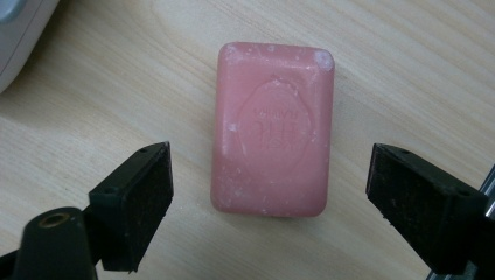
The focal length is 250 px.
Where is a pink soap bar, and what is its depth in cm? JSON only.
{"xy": [271, 127], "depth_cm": 11.4}
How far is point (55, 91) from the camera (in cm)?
13.6
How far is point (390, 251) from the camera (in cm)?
14.5
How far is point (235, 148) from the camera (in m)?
0.114
